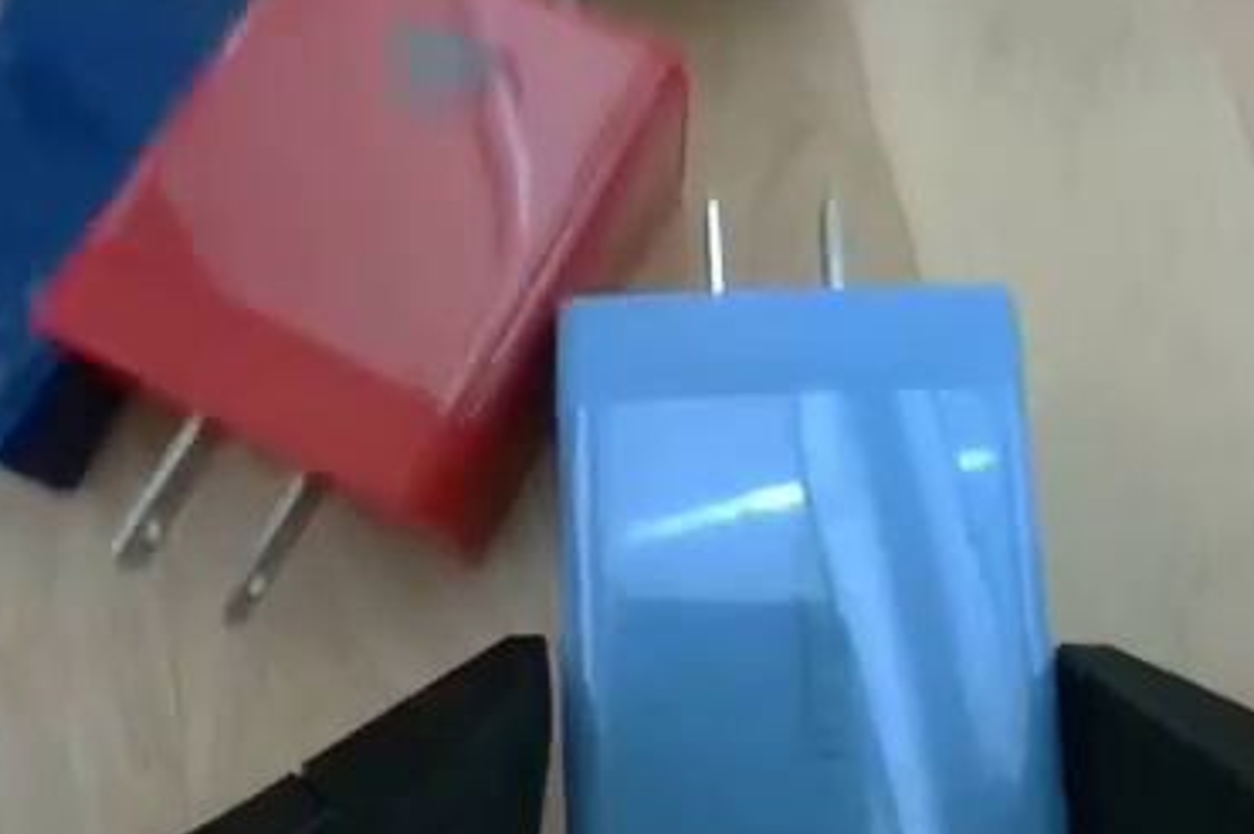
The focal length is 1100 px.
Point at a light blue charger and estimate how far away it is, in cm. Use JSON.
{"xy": [801, 588], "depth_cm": 9.7}
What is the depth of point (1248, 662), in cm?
12.2
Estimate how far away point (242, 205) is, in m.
0.104
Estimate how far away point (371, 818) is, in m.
0.068
